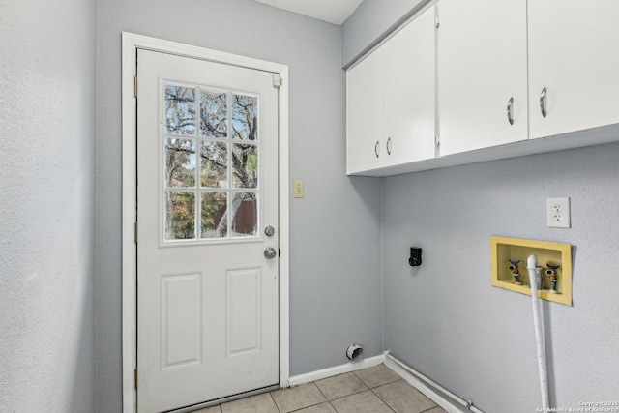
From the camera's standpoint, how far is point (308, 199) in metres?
2.06

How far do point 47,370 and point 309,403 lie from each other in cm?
138

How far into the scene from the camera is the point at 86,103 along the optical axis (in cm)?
136

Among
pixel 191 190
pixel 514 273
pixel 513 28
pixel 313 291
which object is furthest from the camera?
pixel 313 291

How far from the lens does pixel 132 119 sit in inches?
63.7

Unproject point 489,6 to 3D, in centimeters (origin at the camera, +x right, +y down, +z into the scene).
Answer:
(69, -76, 116)

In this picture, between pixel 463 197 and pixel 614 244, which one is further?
pixel 463 197

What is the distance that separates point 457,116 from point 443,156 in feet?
0.59

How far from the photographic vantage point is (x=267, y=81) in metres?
1.93

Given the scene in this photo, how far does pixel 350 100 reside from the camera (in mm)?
2121

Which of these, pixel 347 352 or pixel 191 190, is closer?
pixel 191 190

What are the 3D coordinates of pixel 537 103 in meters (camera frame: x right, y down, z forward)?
(0.76, -0.34, 1.02)

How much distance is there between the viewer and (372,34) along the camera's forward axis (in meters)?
1.82

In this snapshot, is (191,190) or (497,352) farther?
(191,190)

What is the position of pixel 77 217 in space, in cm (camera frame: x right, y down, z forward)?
(-92, 4, 121)

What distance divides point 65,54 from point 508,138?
5.15 ft

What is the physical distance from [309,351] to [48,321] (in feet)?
5.04

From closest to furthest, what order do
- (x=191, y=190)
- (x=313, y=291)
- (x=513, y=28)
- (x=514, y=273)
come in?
(x=513, y=28), (x=514, y=273), (x=191, y=190), (x=313, y=291)

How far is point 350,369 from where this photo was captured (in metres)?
2.14

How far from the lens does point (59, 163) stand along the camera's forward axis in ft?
3.19

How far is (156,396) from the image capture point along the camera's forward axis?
1.66 m

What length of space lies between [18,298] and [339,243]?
5.61 ft

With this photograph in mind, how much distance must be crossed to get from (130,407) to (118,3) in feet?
6.96
